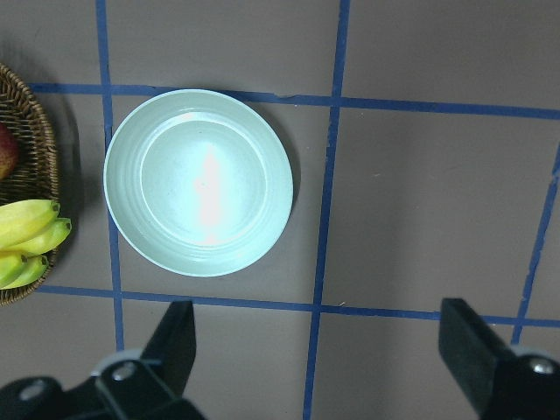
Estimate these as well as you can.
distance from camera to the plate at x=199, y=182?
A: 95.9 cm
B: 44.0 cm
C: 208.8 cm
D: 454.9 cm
B
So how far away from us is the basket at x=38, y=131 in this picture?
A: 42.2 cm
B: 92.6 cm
A
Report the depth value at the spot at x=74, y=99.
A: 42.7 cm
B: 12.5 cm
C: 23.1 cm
A
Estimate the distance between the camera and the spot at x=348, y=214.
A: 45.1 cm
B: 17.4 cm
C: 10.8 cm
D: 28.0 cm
A
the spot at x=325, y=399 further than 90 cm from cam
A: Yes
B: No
B
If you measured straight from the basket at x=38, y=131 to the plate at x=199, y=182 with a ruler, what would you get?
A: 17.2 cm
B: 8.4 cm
A
